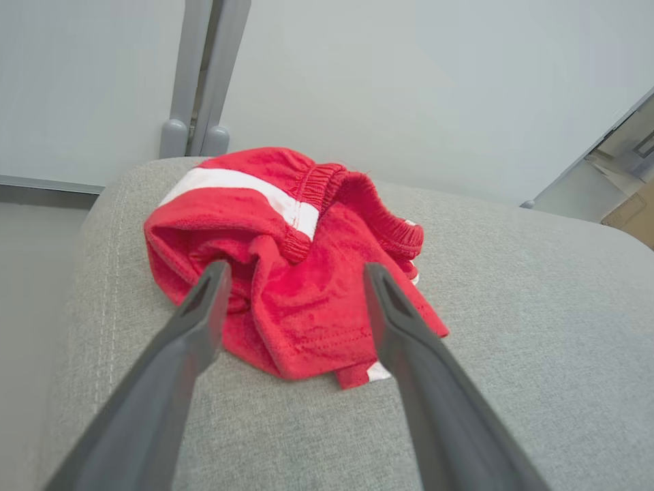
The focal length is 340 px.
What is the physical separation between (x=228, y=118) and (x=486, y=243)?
1.515 ft

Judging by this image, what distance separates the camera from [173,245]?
0.579 ft

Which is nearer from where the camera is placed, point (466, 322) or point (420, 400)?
point (420, 400)

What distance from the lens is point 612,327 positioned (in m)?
0.384

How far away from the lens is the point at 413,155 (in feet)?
2.579

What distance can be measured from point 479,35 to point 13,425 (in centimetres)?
93.1

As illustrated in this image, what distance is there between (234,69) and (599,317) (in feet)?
1.952

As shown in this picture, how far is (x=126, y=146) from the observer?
22.15 inches

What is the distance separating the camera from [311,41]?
55.2cm

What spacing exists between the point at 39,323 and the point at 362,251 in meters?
0.539

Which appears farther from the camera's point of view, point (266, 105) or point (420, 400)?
point (266, 105)

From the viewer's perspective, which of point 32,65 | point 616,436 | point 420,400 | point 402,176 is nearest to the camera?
point 420,400

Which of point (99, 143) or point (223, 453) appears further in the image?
point (99, 143)

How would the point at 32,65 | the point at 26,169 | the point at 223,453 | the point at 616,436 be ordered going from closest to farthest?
the point at 223,453 → the point at 616,436 → the point at 32,65 → the point at 26,169

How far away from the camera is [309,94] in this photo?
0.613 m

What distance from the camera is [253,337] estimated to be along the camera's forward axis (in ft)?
0.591

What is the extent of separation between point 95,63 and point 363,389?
1.873ft

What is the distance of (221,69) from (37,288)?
47.0cm

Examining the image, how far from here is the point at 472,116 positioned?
2.473 feet

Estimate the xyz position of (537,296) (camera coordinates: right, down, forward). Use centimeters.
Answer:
(21.6, 5.3, 36.5)

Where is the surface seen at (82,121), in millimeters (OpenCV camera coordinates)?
(-395, -205, 510)

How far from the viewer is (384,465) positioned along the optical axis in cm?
17.4

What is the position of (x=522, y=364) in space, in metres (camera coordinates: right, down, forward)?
(0.152, 0.093, 0.270)
